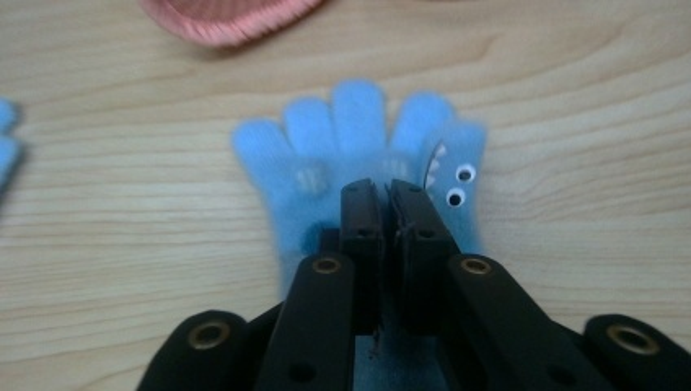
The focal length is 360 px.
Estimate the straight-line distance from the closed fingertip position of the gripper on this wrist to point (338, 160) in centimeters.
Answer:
2.1

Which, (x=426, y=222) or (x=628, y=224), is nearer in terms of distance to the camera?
(x=426, y=222)

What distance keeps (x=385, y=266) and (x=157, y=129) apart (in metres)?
0.120

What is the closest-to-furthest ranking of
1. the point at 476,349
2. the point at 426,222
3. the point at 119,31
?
the point at 476,349
the point at 426,222
the point at 119,31

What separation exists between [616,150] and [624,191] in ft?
0.053

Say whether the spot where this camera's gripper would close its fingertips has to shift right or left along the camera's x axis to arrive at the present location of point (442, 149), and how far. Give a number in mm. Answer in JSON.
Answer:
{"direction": "right", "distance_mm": 21}

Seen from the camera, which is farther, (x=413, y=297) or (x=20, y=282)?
(x=20, y=282)

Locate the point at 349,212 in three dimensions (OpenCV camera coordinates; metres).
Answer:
(0.001, 0.004, 0.085)

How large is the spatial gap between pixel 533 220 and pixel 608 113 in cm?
5.4

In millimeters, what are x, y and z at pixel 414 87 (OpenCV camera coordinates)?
(29, -44, 145)

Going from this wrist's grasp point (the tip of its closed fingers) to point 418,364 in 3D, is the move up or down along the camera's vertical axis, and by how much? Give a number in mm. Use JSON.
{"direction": "down", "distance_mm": 32}

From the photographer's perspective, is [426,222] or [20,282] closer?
[426,222]

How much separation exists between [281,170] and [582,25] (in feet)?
0.466

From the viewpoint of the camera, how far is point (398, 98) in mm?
143

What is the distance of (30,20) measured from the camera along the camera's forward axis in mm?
195

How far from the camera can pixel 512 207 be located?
119 mm

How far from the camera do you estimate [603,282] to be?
0.106 metres

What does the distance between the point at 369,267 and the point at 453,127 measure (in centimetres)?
6.2

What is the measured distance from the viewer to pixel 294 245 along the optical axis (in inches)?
3.96

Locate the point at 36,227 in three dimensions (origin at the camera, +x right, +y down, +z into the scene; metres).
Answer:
(-0.120, 0.013, 0.137)

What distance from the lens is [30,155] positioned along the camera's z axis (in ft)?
0.502

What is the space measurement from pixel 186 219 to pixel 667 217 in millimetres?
162

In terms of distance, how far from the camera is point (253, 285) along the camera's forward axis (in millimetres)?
117

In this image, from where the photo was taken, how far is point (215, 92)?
0.511 feet

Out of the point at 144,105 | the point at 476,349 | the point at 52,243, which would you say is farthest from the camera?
the point at 144,105

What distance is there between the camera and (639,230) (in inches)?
4.38

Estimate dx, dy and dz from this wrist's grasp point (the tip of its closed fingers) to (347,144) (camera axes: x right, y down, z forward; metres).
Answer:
(-0.008, -0.023, 0.004)
